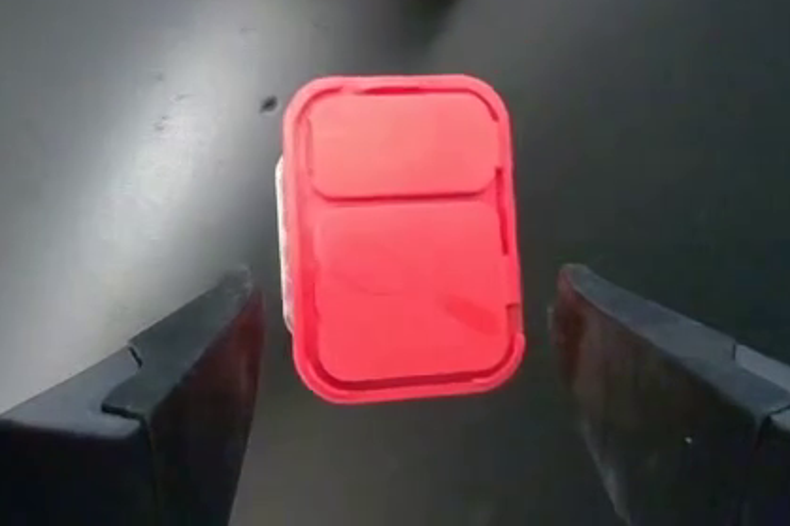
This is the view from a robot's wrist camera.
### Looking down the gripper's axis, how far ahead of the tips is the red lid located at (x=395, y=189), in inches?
0.8 in

